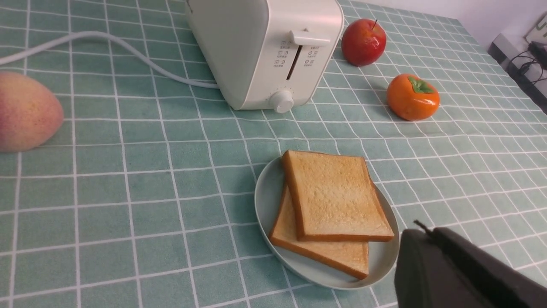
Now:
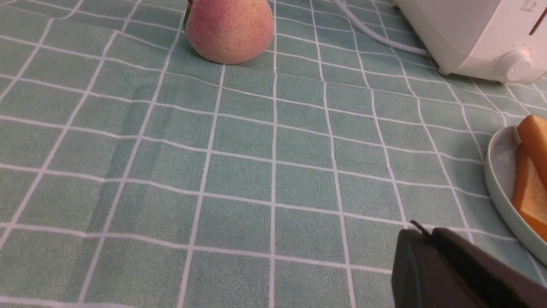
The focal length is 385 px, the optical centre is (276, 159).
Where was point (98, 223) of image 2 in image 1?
out of view
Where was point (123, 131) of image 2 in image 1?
out of view
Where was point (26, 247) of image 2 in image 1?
out of view
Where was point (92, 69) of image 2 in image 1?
out of view
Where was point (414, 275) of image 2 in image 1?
on the gripper
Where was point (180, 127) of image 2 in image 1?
out of view
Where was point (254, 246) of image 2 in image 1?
out of view
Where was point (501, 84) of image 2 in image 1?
hidden
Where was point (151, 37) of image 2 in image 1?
out of view
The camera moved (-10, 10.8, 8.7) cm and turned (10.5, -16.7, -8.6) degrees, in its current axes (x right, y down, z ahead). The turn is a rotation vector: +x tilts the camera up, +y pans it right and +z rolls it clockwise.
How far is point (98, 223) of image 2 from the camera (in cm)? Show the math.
Match in image 1: out of view, so can't triangulate
Depth: about 19.6 cm
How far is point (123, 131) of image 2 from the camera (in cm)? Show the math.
Match in image 1: out of view, so can't triangulate
Depth: about 24.2 cm
